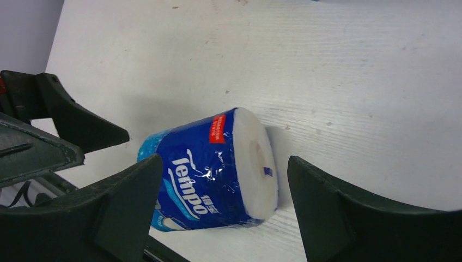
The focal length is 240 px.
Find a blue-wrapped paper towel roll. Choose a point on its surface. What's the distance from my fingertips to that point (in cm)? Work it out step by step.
Where the fingertips would meet: at (224, 159), depth ≈ 14.9 cm
Blue-wrapped paper towel roll: at (218, 191), depth ≈ 18.2 cm
Forward = object depth - fingertip depth = 18.2 - 14.9 = 3.3 cm
Right of the fingertips ≈ -0.5 cm
Down from the fingertips ≈ 2.8 cm
Straight-line distance = sqrt(forward^2 + right^2 + down^2) = sqrt(3.3^2 + (-0.5)^2 + 2.8^2) = 4.4 cm
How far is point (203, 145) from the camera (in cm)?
19.2
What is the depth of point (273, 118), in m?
0.273
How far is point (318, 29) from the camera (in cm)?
26.1
